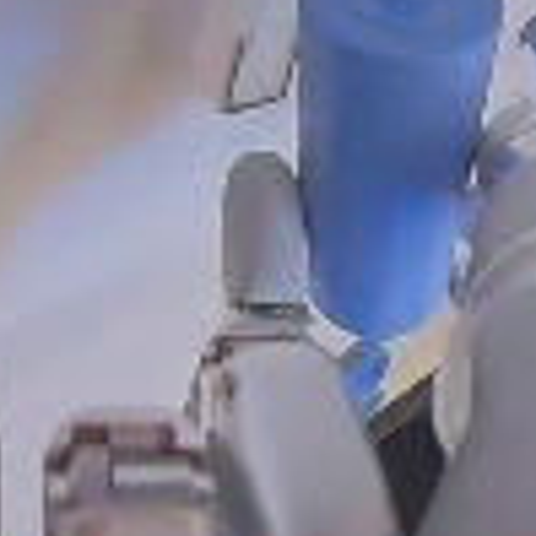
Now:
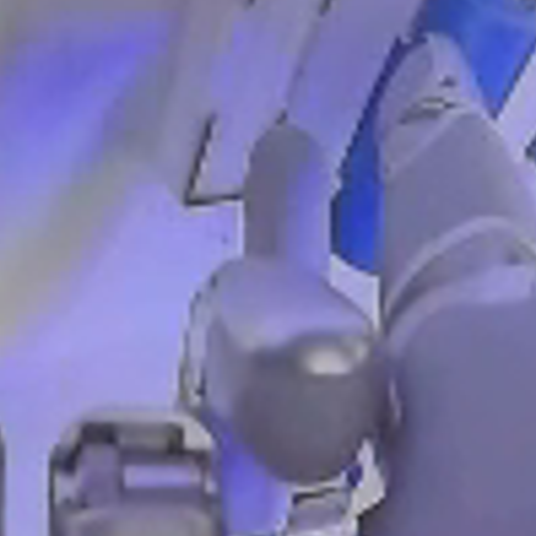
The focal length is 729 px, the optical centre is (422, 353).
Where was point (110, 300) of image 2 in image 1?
[162, 203]
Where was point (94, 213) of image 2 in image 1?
[147, 128]
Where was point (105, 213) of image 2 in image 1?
[156, 127]
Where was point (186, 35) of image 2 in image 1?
out of view
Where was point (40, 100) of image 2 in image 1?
[101, 36]
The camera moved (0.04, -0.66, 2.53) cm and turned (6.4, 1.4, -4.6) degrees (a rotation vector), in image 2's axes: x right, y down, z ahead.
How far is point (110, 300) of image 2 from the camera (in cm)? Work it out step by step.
Match in image 1: (162, 203)
Lens distortion: too large to triangulate
Estimated depth ≈ 15.3 cm
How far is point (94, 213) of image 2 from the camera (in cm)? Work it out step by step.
Match in image 1: (147, 128)
Lens distortion: too large to triangulate
Estimated depth ≈ 13.3 cm
